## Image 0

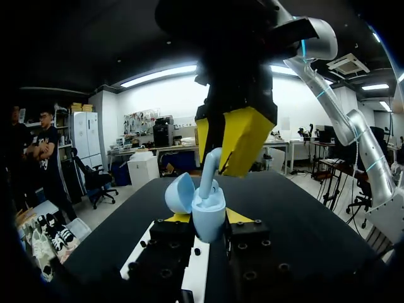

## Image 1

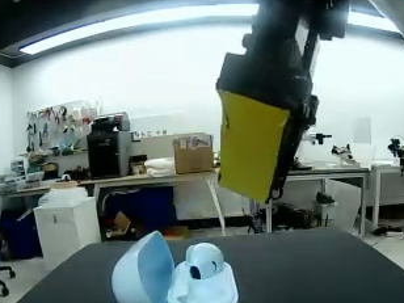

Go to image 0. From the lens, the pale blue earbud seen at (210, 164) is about 8.0cm away.
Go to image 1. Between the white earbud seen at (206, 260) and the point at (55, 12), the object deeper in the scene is the point at (55, 12).
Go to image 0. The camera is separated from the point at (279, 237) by 22.9cm.
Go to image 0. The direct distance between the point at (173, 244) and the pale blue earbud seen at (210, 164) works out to 5.5cm.
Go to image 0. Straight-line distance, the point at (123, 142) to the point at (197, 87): 242.5cm.
